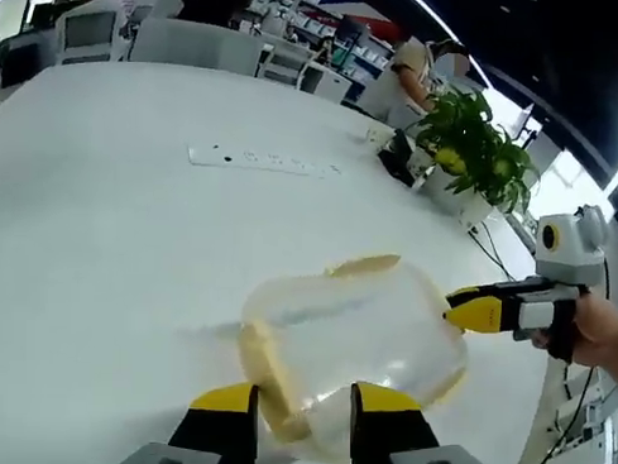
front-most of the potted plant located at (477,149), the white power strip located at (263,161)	the white power strip
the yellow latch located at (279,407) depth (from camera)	0.101 metres
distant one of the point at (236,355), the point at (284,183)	the point at (284,183)
